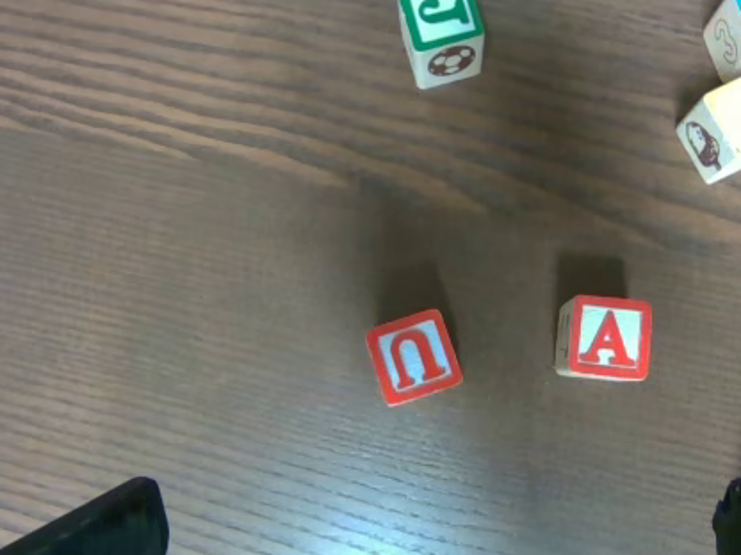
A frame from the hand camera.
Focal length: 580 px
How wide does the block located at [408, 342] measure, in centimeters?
About 3cm.
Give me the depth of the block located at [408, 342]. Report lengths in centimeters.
About 22cm.
